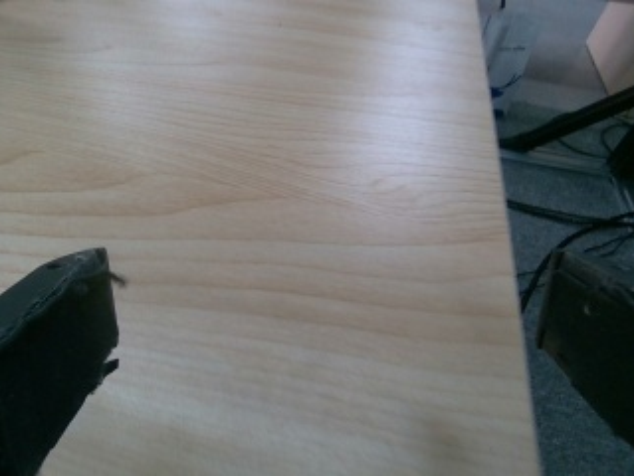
### For this image, determine the depth of the grey floor near (x=553, y=199).
106.3 centimetres

### What's the camera's distance to pixel (x=317, y=221)?
16.1 centimetres

### Please determine how far apart the grey floor near (x=553, y=199) and pixel (x=16, y=217) are.
113.7 centimetres

